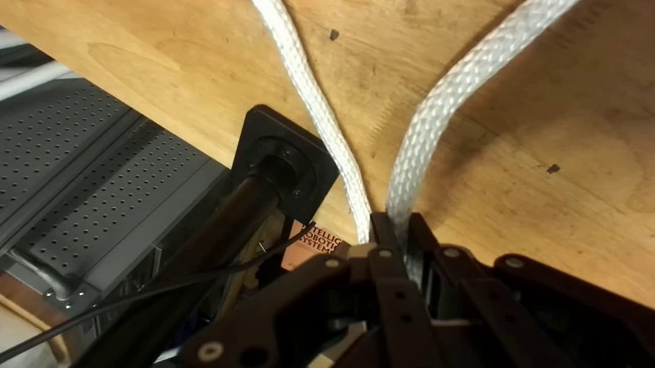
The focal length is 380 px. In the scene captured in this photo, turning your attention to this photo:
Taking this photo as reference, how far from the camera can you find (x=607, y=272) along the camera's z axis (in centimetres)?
22.7

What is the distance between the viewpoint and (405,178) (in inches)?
6.31

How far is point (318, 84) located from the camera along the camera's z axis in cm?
22.9

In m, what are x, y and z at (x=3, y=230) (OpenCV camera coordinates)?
(-0.580, 0.080, 0.669)

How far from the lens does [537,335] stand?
0.268 ft

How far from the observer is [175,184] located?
95.5 cm

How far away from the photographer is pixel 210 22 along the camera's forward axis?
0.234 metres

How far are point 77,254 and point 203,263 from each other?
2.373 feet

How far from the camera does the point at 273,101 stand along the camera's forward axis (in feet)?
0.828

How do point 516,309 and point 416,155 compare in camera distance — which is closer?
point 516,309

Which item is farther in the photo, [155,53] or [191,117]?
[191,117]

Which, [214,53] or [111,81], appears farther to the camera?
[111,81]

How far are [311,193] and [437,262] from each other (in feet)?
0.518

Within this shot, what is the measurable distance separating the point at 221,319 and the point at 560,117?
0.180 m

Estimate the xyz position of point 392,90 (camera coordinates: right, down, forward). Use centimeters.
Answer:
(3.6, -5.4, 21.2)

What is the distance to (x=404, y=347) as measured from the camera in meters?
0.077

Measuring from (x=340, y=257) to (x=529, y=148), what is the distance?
0.135 m

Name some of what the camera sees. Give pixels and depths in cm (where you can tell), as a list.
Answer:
- white rope (432,117)
- black pole (215,240): 21.3 cm
